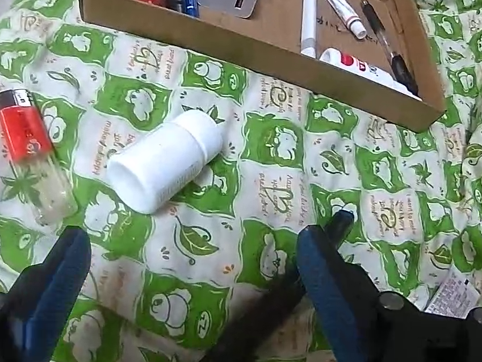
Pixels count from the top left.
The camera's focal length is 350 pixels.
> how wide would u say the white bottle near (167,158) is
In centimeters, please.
3.1
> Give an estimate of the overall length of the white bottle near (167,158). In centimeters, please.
6.3
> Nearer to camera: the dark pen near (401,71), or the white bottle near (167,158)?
white bottle
